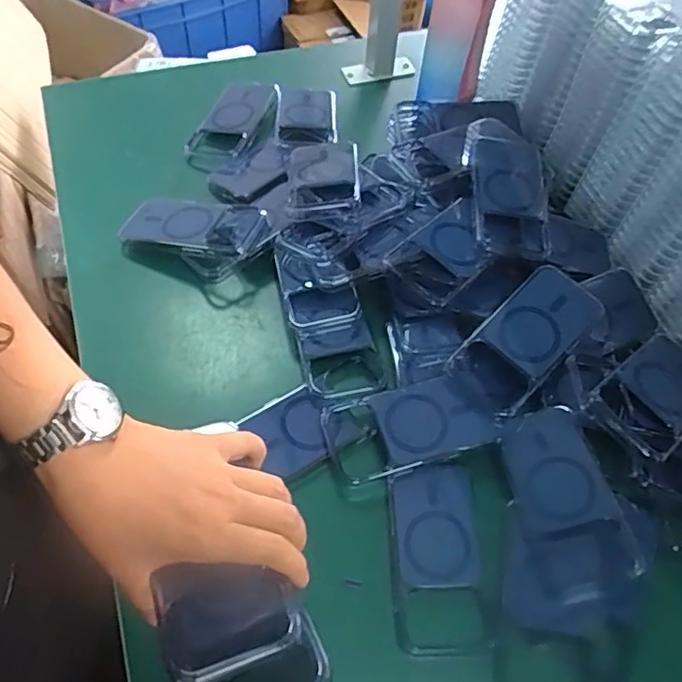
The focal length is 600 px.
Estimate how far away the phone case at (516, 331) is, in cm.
55.0
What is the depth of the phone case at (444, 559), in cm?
49.1
